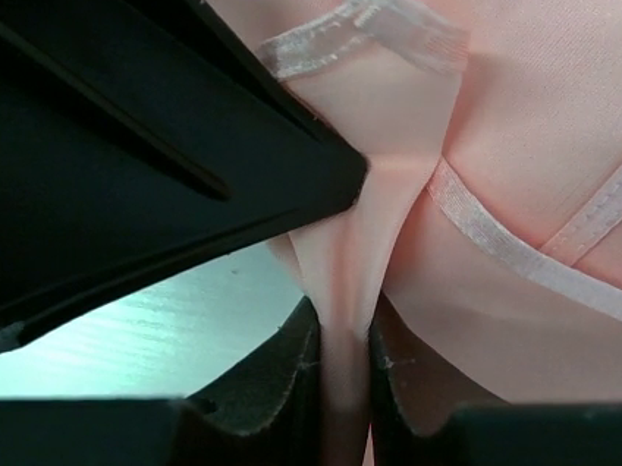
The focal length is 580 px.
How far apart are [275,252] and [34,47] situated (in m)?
0.080

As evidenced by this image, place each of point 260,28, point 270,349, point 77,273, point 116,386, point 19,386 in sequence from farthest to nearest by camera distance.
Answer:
1. point 19,386
2. point 116,386
3. point 260,28
4. point 270,349
5. point 77,273

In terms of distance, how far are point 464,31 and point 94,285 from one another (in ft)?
0.289

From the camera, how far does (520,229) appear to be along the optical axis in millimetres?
119

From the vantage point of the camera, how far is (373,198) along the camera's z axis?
0.128m

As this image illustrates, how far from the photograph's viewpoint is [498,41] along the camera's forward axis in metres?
0.117

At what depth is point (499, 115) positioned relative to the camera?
0.121 metres

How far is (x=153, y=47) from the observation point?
3.59 inches

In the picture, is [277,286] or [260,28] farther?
[277,286]

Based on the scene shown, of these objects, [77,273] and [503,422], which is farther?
[77,273]

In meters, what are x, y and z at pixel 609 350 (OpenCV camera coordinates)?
(0.065, 0.026, 0.120)

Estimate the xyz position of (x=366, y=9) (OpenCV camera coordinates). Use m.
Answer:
(0.012, -0.048, 0.122)

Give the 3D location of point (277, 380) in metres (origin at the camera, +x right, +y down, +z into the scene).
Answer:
(-0.005, 0.024, 0.093)

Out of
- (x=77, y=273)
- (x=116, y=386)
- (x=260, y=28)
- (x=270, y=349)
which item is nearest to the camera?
(x=77, y=273)

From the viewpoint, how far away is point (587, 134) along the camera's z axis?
0.110m

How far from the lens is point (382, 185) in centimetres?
12.8

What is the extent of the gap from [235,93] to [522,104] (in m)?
0.060

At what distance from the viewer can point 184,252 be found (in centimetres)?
9.6

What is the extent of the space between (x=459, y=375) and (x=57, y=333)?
0.159m

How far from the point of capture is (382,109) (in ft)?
0.425

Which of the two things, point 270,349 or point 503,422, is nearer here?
point 503,422

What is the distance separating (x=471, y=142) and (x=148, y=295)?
0.363 ft

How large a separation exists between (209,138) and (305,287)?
51 mm
